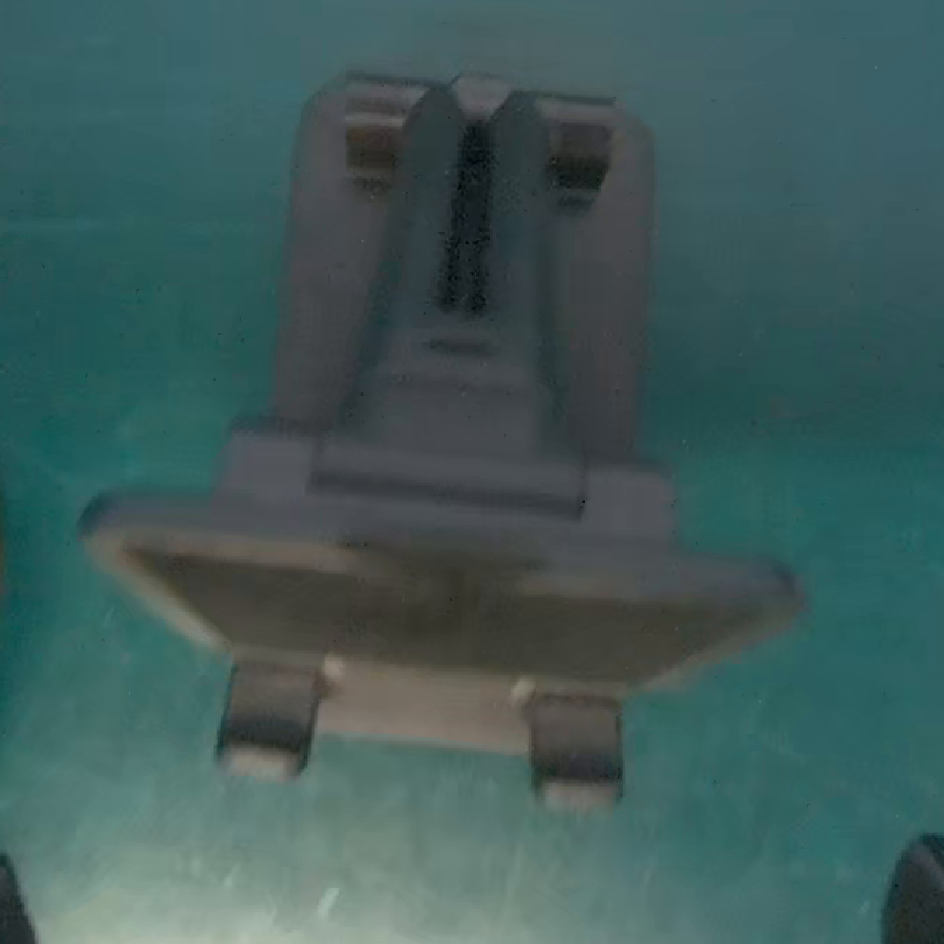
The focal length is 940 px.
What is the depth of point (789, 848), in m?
0.182
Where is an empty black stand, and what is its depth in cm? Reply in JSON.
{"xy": [443, 521], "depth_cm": 8.7}
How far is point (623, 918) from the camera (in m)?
0.180
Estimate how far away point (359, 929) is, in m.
0.180
